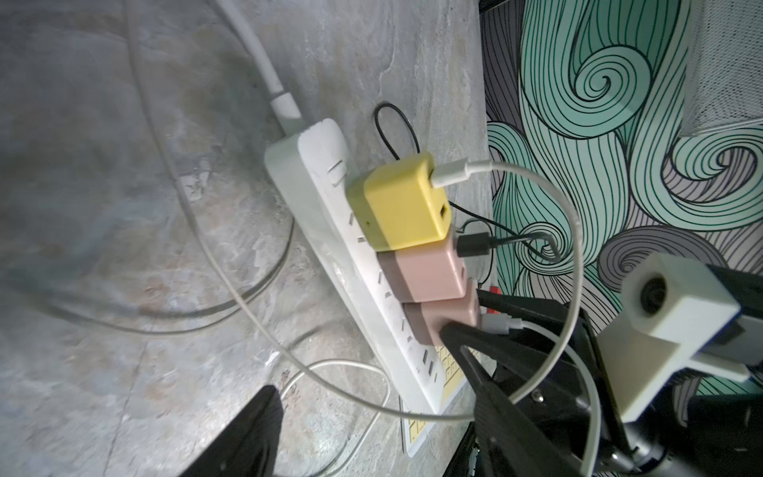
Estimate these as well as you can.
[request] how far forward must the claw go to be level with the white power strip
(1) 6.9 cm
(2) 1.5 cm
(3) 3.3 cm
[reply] 1
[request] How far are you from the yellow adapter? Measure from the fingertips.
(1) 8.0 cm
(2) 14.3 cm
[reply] 1
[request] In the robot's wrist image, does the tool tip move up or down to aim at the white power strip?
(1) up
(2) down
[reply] 1
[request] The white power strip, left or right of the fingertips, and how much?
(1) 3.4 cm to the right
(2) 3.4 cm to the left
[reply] 2
